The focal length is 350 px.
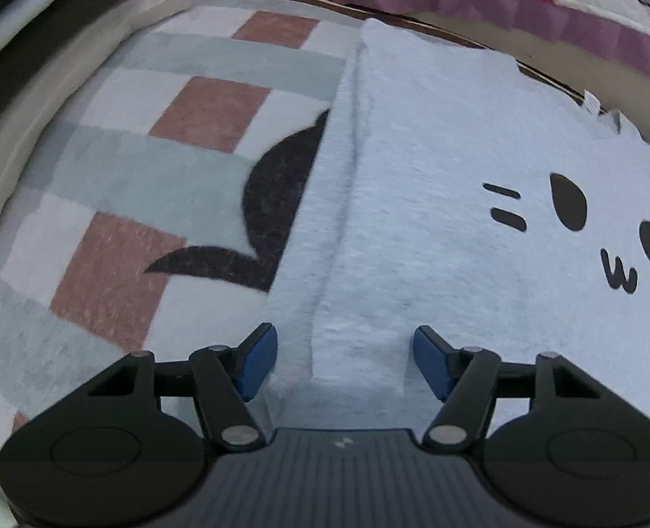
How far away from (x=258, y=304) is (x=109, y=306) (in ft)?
0.27

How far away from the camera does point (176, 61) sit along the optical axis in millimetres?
248

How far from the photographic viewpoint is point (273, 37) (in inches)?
10.77

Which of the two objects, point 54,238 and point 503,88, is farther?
point 503,88

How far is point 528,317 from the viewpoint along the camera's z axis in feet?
0.59

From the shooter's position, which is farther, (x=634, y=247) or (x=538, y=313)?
(x=634, y=247)

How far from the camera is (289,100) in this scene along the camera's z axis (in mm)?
239

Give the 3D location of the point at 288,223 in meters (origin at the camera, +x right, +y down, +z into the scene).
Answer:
(-0.020, -0.022, 0.197)

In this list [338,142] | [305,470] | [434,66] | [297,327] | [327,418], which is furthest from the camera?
[434,66]

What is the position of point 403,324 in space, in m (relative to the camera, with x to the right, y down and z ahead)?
(0.038, 0.029, 0.165)

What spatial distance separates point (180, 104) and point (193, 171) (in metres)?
0.07

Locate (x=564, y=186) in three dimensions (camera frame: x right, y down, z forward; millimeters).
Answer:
(190, -60, 229)

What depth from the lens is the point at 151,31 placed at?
0.27m

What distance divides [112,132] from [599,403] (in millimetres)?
296

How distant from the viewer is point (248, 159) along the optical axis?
0.21 m

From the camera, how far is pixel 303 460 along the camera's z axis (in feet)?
0.19

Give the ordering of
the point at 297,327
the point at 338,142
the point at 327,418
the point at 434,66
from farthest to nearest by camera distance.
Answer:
the point at 434,66 → the point at 338,142 → the point at 297,327 → the point at 327,418

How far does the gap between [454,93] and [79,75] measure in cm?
31.0

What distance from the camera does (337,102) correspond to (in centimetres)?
23.7

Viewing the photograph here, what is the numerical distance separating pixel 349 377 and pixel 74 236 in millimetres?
179

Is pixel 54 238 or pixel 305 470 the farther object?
pixel 54 238

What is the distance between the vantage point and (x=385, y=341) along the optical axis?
16.1 centimetres

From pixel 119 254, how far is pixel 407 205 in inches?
6.54
